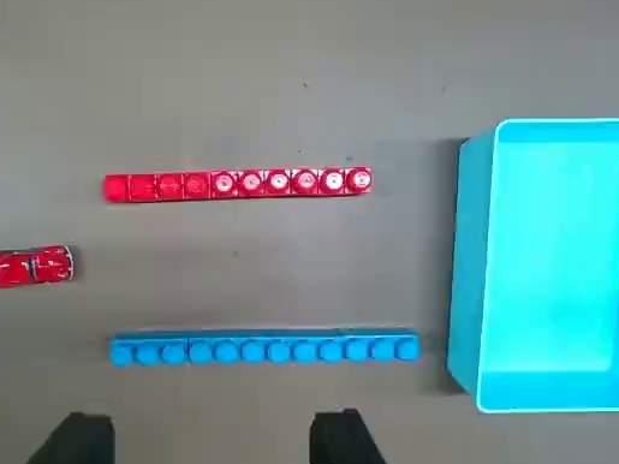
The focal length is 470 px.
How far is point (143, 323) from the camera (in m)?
0.603
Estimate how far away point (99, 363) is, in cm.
61.2
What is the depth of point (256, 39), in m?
0.552
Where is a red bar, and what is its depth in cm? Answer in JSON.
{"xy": [271, 183], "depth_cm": 52.8}
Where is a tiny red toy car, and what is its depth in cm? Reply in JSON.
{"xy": [4, 269], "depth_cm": 55.4}
